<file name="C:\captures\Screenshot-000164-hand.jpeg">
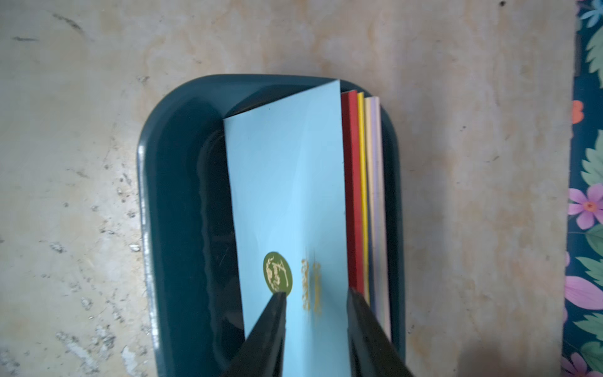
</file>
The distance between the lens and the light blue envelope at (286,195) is 4.6 inches.
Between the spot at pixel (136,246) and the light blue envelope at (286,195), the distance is 5.8 inches.
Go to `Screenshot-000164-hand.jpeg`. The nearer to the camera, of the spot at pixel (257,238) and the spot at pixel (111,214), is the spot at pixel (257,238).
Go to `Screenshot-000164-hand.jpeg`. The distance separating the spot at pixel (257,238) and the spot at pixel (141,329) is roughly 5.4 inches.
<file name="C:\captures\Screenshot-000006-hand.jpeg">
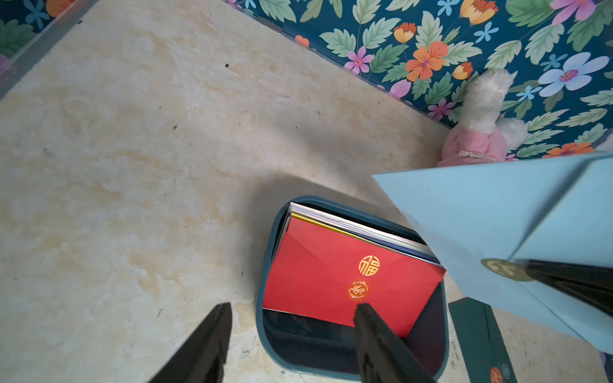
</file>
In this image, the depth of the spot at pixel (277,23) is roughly 16.7 inches.
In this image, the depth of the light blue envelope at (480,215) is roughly 4.8 inches.
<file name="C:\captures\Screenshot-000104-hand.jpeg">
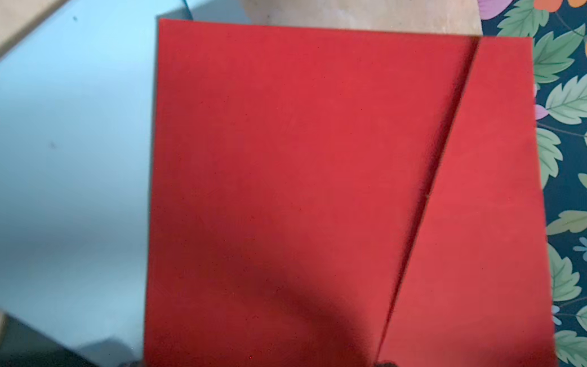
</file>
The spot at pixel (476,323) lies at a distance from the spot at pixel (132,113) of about 4.0 inches.
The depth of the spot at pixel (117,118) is 3.7 inches.
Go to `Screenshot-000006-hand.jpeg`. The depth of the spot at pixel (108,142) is 10.2 inches.
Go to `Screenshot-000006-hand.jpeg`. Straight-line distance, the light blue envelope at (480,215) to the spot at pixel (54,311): 13.7 inches.
